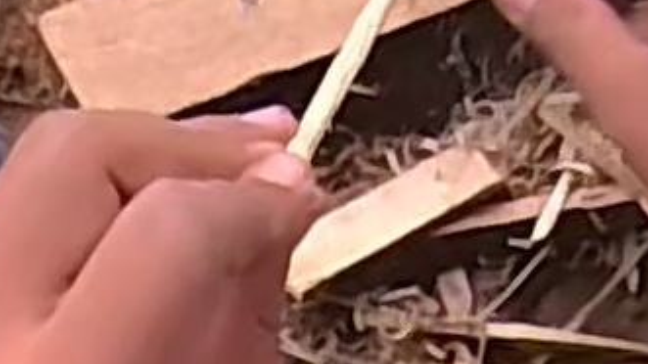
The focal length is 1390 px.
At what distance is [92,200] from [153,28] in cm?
24.7

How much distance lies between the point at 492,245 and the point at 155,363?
290 mm

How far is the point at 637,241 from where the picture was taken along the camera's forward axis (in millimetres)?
548

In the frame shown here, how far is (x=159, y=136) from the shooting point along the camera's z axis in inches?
11.13

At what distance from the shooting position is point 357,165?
547 millimetres

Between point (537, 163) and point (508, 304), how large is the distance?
57 mm

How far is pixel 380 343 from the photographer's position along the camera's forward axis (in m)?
0.54

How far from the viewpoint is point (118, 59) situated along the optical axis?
0.51 metres

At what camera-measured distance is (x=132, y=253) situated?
10.00 inches

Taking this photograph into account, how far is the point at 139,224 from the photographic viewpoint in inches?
10.08

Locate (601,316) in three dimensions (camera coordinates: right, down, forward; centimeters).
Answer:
(11.0, 5.3, 55.3)

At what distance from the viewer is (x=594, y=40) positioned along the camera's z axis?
397mm

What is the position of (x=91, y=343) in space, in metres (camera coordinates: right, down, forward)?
(-0.041, 0.029, 0.251)

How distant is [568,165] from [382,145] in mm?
73

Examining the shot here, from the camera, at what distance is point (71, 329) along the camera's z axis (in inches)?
9.98

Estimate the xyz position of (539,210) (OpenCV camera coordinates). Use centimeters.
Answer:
(8.2, 1.1, 52.8)

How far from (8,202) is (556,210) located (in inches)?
11.67
